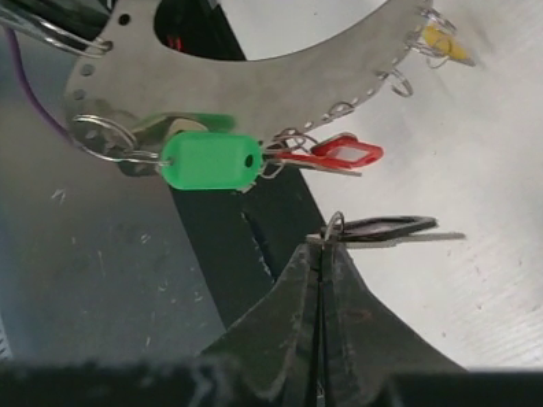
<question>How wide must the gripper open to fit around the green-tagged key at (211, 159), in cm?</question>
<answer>Maybe 2.1 cm.</answer>
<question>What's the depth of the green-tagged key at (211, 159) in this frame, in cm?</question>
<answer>It's about 21.6 cm away.</answer>
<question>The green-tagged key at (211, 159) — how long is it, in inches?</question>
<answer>Around 1.5 in long.</answer>
